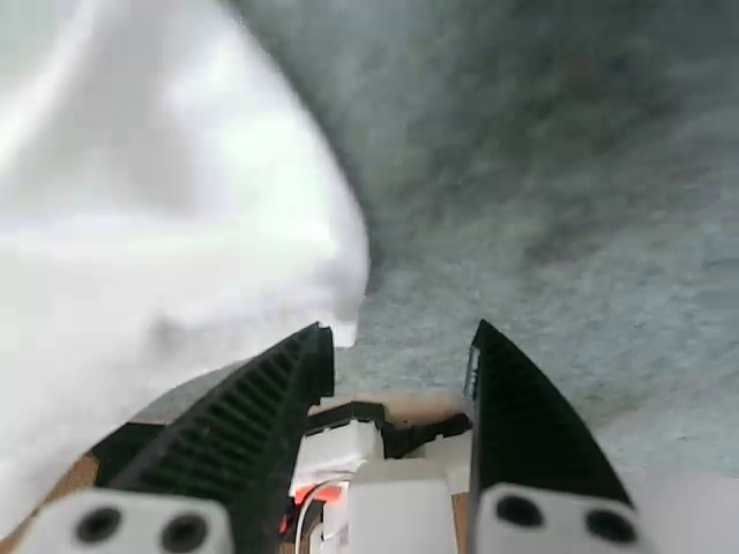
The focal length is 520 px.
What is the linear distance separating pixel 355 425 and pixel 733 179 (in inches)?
6.49

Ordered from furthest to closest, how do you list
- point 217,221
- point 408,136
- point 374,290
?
point 374,290 → point 217,221 → point 408,136

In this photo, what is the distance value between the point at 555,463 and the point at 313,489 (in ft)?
0.640

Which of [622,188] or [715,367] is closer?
[622,188]

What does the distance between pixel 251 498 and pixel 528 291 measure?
0.304 ft

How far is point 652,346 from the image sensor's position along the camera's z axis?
0.563 feet

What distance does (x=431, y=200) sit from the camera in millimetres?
115

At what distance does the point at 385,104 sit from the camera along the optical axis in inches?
3.70

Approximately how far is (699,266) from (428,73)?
9.4cm

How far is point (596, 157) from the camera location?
0.343ft

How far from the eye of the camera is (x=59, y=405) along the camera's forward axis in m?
0.208

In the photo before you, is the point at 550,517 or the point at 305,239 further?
the point at 305,239

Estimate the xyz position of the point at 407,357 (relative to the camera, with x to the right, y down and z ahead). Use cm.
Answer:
(1.5, 3.0, 17.8)

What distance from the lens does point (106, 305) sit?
0.151 m

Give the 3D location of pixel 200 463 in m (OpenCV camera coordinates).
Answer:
(-0.027, 0.032, 0.088)

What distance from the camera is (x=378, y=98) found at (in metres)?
0.093

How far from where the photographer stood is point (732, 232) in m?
0.124

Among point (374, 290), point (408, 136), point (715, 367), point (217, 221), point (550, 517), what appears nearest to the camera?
point (550, 517)

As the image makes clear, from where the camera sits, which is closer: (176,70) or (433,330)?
(176,70)

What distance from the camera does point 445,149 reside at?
0.337 feet

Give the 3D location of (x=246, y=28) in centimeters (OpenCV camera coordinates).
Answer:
(-1.8, -3.8, 8.3)

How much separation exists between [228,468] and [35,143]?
72 mm

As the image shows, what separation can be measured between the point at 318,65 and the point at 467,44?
0.080ft
